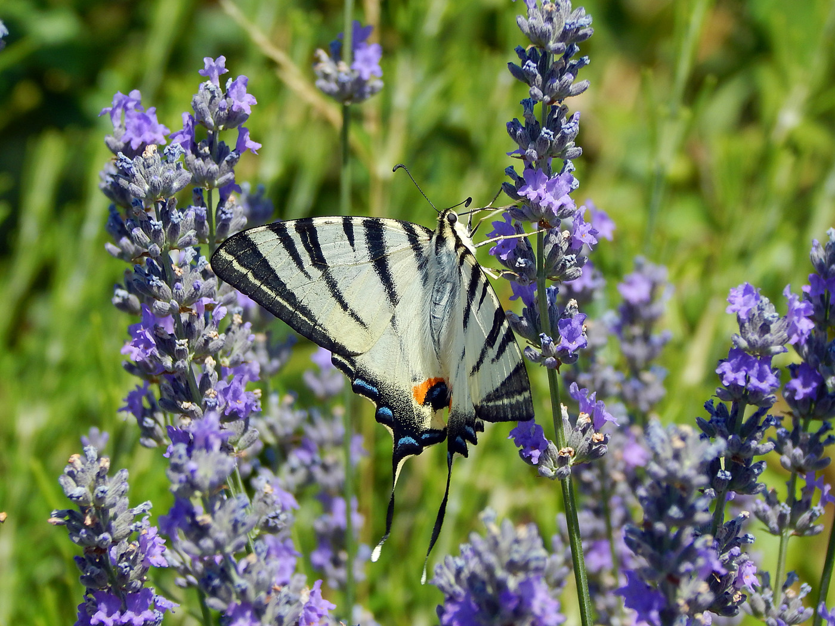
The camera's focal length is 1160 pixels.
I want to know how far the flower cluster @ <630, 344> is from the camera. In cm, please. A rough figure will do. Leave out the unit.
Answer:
23
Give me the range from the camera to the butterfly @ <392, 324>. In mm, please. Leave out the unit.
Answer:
216
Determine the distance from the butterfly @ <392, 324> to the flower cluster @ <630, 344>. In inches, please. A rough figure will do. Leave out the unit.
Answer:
2
